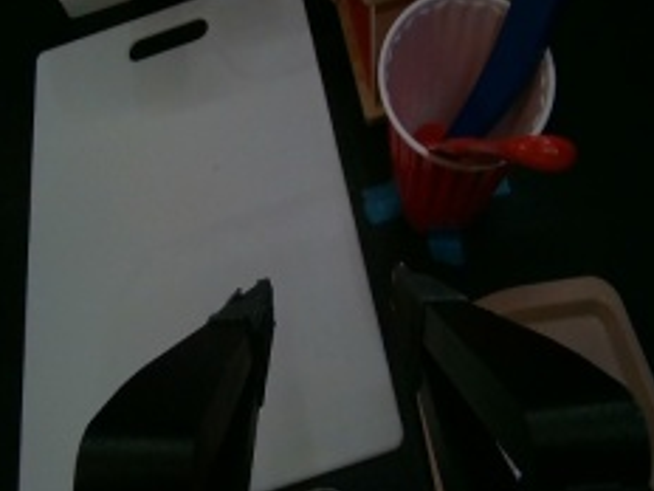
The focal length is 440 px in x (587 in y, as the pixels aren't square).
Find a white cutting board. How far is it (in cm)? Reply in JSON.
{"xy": [176, 182], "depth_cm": 37.5}
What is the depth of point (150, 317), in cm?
33.7
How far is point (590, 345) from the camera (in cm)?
29.8
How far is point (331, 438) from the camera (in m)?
0.294
